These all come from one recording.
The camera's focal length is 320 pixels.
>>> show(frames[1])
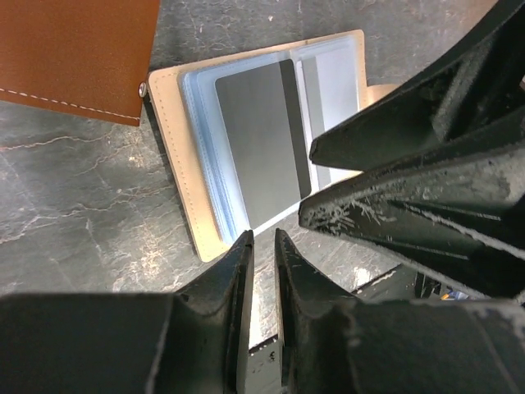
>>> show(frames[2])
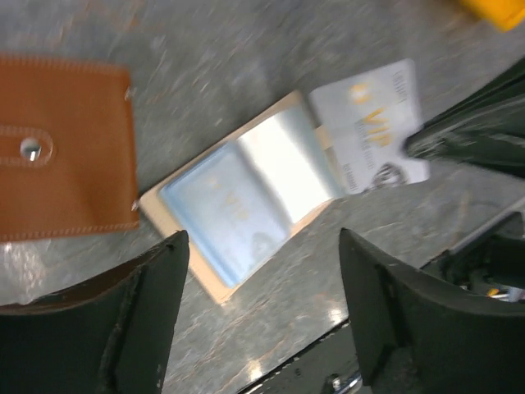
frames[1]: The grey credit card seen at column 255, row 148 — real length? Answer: Best guess, 86 mm.
